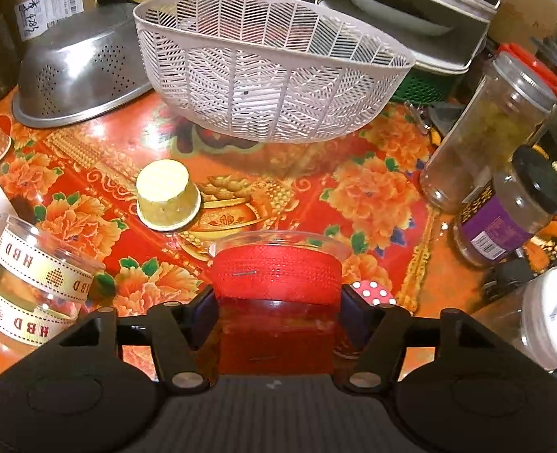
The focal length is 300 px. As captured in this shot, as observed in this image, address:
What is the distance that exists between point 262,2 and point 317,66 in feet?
0.74

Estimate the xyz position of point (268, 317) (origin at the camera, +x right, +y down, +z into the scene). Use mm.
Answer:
(-4, 38, 121)

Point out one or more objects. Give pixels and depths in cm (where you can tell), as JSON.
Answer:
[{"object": "desk", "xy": [384, 200], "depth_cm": 24.7}, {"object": "white lattice basket", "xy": [266, 70], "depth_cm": 14.8}, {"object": "red-banded clear cup", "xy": [277, 293]}, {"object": "yellow paper cup", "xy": [167, 195], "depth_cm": 18.5}, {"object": "red polka-dot paper cup", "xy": [375, 293], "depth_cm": 16.6}]

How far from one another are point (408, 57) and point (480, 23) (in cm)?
15.9

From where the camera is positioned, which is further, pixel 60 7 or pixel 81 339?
pixel 60 7

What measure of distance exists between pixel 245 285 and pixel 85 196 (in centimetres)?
17.5

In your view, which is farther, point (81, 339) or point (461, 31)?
point (461, 31)

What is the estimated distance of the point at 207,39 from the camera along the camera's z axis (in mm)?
134

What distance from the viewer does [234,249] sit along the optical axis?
0.431 ft

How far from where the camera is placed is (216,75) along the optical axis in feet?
0.51

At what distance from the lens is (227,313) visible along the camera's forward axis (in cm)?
12.5

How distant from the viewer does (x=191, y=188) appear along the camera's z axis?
200 mm

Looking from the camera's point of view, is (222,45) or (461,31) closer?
(222,45)

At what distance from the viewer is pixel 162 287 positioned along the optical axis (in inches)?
7.27

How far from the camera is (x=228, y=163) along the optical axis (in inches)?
9.65

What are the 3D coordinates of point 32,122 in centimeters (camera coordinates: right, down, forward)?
(-27.9, -11.5, 24.1)

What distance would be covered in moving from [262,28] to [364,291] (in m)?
0.31

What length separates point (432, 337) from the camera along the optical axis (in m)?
0.08
